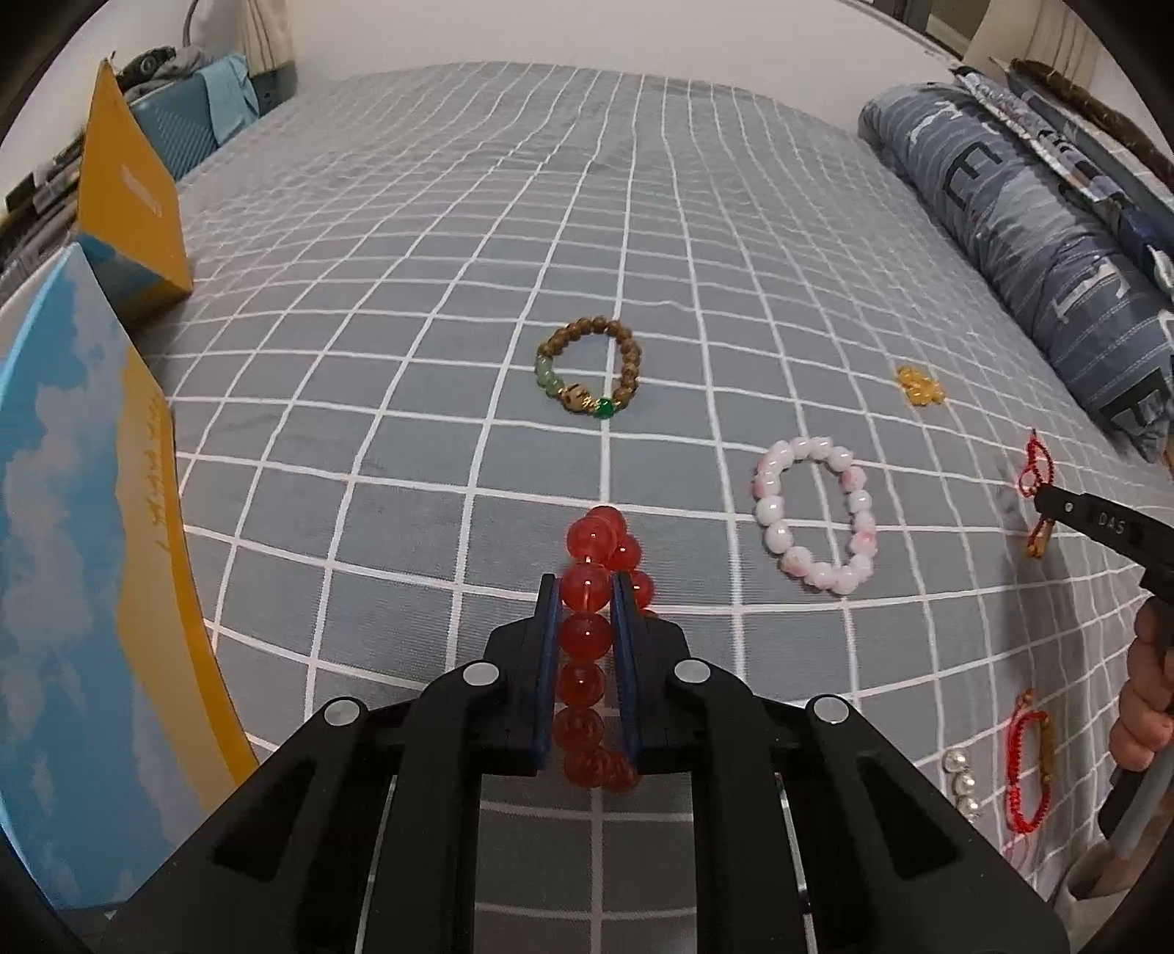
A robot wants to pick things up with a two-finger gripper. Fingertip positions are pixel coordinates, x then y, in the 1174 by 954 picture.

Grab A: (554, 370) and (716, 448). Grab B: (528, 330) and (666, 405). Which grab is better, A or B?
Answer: B

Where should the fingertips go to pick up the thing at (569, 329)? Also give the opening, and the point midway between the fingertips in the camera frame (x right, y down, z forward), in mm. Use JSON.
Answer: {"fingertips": [[516, 352], [660, 374]], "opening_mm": 71, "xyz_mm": [2, -57, 212]}

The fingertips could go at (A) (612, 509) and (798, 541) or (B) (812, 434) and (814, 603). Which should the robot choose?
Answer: B

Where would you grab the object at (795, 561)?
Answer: [[746, 441], [884, 583]]

